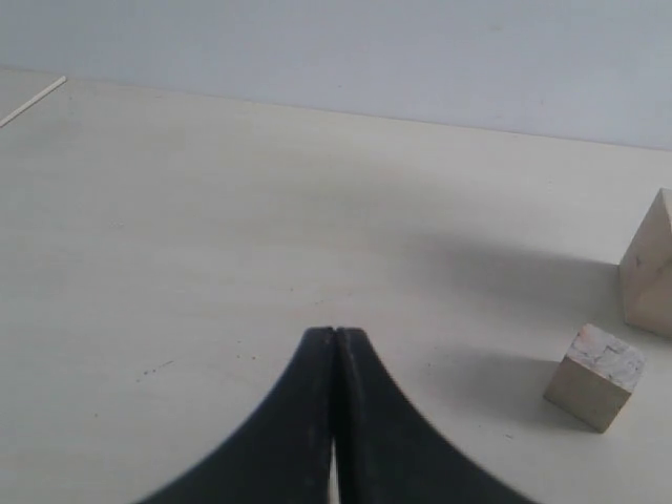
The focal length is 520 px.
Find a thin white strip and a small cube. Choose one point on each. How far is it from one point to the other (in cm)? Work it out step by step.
Thin white strip: at (59, 83), depth ≈ 64.0 cm
Small cube: at (599, 373), depth ≈ 29.7 cm
Difference in the image plane ≈ 55.2 cm
Depth difference = 64.0 - 29.7 = 34.3 cm
Distance = sqrt(difference in the image plane^2 + depth difference^2) = sqrt(55.2^2 + 34.3^2) = 65.0 cm
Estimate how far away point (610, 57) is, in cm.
60.4
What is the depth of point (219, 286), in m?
0.380
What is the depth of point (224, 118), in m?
0.613
